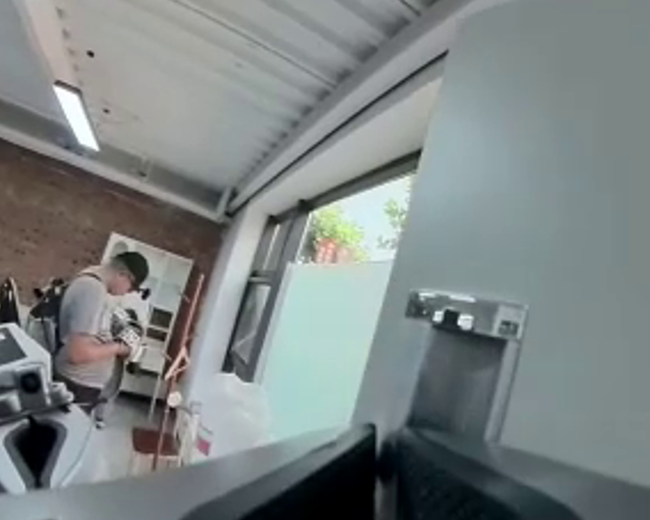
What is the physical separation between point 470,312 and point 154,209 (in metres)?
4.71

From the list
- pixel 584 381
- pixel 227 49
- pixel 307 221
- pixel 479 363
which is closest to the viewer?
pixel 584 381

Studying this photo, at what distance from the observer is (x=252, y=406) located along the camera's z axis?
1.32 metres

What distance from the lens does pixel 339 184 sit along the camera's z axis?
2.48m

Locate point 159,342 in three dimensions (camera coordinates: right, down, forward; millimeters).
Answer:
(-2081, 1002, 4214)

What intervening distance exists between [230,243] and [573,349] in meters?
4.04

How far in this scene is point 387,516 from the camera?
10.0cm

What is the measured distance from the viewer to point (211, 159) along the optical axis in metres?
3.51

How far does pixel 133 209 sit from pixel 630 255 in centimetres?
478.2

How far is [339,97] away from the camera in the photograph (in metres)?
1.74

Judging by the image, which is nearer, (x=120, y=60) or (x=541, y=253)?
(x=541, y=253)

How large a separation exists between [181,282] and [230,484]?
4.59 metres

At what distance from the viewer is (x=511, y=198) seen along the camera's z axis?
0.12 m

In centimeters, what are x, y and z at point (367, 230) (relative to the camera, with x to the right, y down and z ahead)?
(24.5, -17.6, 203.1)

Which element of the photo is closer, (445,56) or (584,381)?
(584,381)

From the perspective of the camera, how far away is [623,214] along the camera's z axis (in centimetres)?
9.0

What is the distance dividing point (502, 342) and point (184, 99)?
289.9cm

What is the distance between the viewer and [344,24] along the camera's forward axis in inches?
56.06

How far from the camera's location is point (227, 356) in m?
3.68

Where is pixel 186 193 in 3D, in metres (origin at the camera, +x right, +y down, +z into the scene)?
(-1.696, -0.798, 4.203)

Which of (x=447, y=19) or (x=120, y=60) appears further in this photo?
(x=120, y=60)

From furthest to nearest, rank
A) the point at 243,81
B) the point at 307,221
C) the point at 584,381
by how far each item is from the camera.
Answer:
the point at 307,221, the point at 243,81, the point at 584,381

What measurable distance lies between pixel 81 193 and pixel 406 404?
489.3 cm
